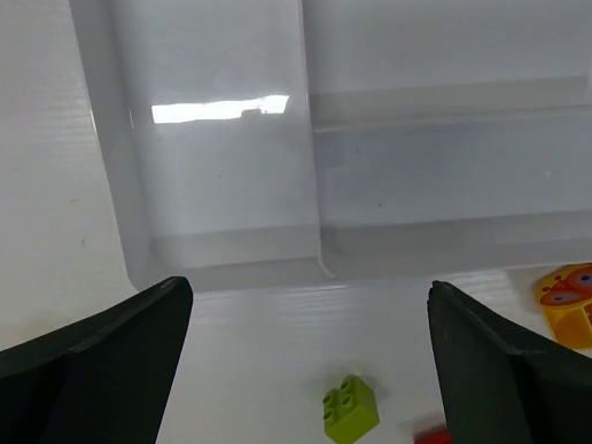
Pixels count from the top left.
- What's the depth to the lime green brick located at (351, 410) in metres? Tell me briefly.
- The lime green brick located at (351, 410) sits 0.280 m from the camera.
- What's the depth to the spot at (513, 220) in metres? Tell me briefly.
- The spot at (513, 220) sits 0.267 m from the camera.
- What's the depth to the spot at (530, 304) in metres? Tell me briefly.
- The spot at (530, 304) sits 0.285 m from the camera.
